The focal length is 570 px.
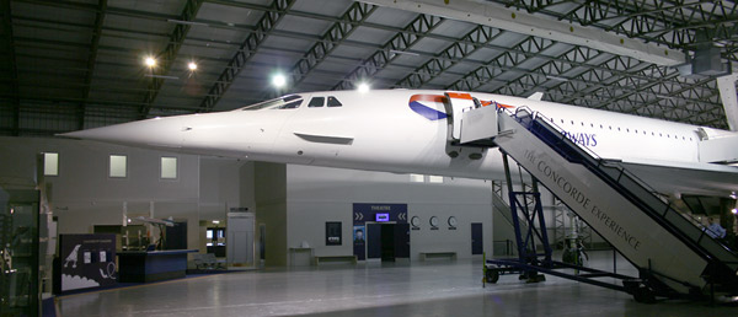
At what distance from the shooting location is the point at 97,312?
30.6 ft

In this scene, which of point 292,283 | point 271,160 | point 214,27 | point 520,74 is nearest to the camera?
point 271,160

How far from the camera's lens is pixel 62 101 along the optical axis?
92.3 ft

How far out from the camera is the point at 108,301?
10773 mm

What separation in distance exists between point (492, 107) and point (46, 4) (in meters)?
14.1

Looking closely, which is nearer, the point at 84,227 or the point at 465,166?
the point at 465,166

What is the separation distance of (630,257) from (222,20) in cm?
1533

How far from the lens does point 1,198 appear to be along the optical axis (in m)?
5.15

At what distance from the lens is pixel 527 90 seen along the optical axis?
30438mm

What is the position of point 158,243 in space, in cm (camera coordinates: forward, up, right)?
(1927, -287, -709)

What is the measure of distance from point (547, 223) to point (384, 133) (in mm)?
28368

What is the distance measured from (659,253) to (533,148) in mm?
2745

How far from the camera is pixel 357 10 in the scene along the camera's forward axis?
19.5 m

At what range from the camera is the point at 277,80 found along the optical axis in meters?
25.3

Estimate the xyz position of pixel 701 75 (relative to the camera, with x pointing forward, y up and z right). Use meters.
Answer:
(21.30, 3.09, 12.37)

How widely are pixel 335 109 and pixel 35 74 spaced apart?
1939 cm

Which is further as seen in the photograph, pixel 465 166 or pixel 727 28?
pixel 727 28

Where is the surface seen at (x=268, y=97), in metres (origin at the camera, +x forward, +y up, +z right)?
(28.38, 3.02, -4.97)

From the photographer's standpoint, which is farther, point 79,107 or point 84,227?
point 79,107

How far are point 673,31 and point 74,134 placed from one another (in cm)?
2165

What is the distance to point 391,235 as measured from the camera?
81.8 feet

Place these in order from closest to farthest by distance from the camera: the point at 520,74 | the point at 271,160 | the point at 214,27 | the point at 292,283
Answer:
the point at 271,160 → the point at 292,283 → the point at 214,27 → the point at 520,74

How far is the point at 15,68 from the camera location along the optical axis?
74.6 feet
